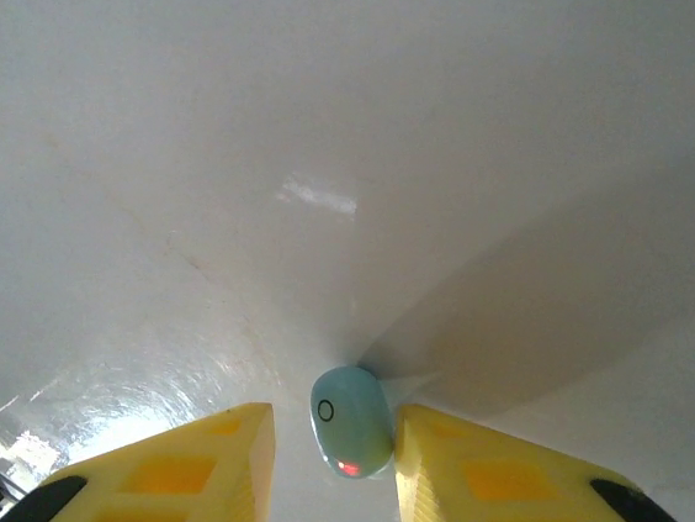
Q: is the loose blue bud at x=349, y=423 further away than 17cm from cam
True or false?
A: False
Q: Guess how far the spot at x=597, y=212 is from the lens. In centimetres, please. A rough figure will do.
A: About 7cm
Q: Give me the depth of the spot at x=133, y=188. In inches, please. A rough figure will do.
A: About 4in
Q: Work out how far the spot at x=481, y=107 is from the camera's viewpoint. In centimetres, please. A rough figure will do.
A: About 7cm
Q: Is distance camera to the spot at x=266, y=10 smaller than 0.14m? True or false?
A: True
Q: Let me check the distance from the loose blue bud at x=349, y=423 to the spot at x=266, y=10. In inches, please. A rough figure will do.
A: About 3in
